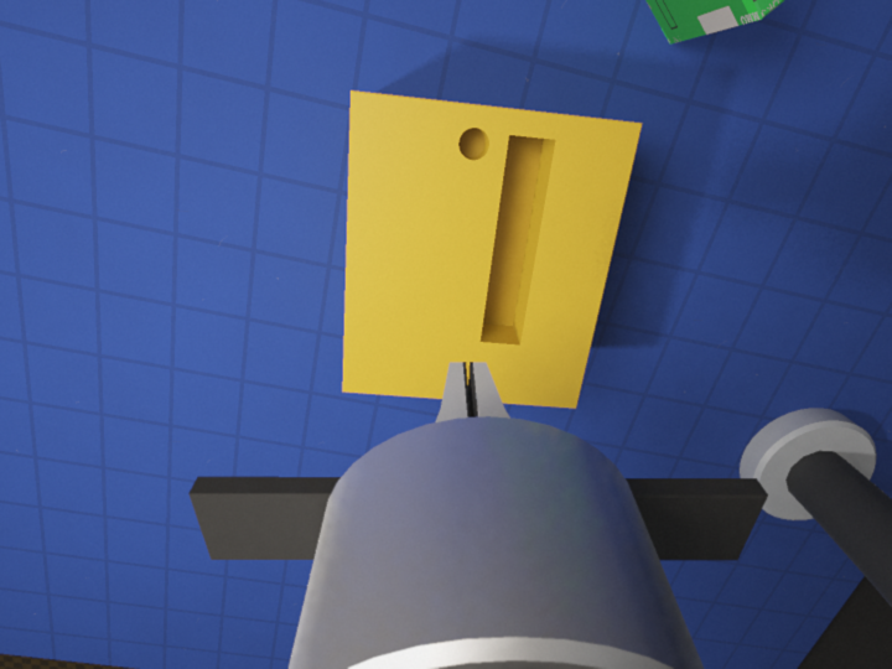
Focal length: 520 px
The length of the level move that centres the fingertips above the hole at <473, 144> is 69 mm.
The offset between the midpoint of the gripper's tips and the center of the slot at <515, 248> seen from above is 36 mm.
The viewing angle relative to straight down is 23°.
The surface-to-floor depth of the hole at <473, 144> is 16 mm.
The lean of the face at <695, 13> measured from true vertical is 0°.
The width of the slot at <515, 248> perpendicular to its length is 21 mm.
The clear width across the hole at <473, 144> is 13 mm.
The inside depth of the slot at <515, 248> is 26 mm.
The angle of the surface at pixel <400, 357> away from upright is 90°.
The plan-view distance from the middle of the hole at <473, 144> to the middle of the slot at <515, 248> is 51 mm.
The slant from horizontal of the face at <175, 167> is 0°.
